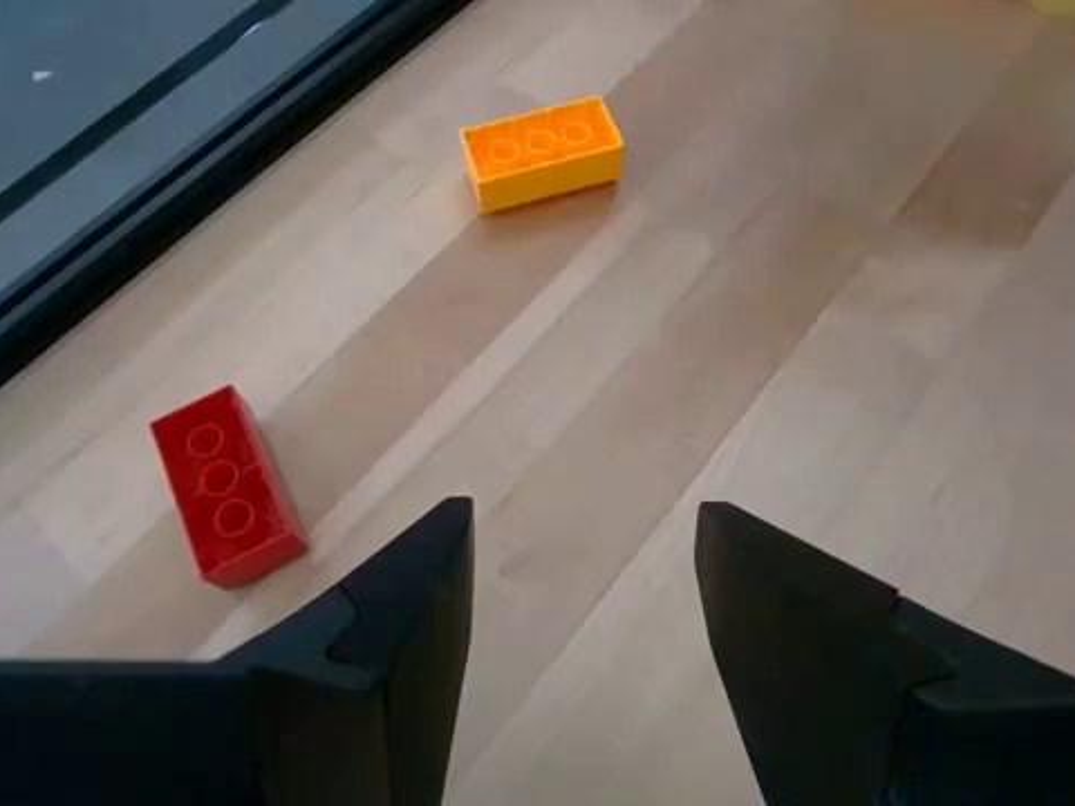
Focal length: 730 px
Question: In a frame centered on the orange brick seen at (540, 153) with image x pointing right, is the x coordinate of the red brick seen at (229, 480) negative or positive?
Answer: negative

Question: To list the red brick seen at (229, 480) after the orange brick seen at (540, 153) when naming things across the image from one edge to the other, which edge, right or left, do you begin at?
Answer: right

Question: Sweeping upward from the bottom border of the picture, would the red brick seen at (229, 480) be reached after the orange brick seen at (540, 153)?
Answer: no

